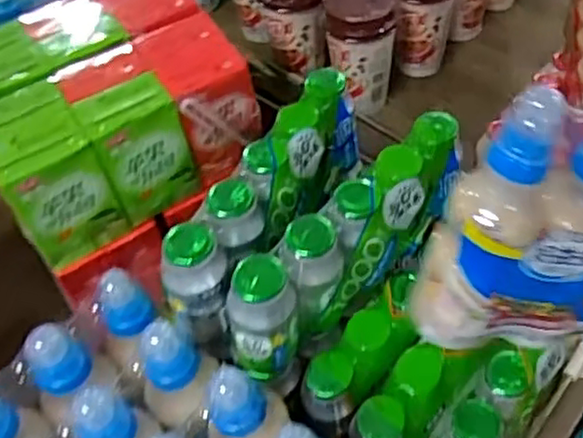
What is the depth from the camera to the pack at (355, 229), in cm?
48.9
